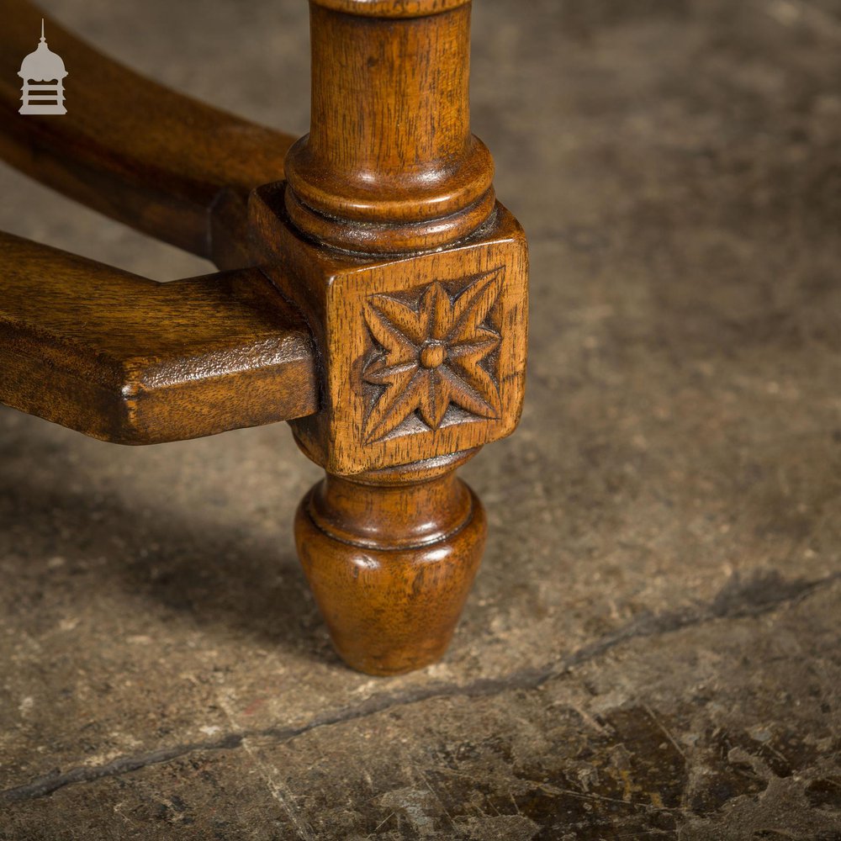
[request] Give an estimate of the distance between the bulbous wooden foot near x=391, y=563 and the square carved block near x=407, y=341. Use inches.
[reply] around 2.9 inches
[request] For a two-finger grasp, how wide is the bulbous wooden foot near x=391, y=563 in inches?
[reply] around 2.0 inches
